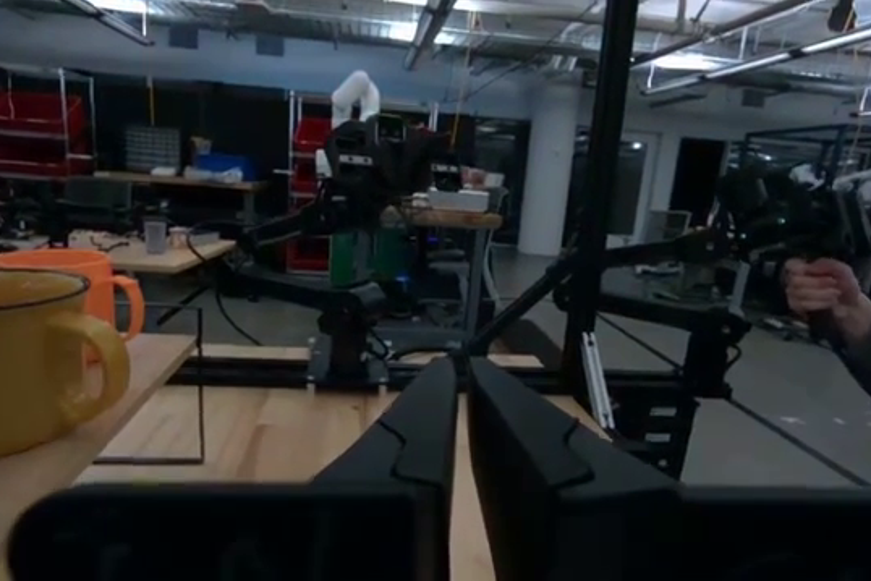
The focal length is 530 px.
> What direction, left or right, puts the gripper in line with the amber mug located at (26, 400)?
Left
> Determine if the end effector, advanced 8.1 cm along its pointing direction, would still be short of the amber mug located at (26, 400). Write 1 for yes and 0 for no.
1
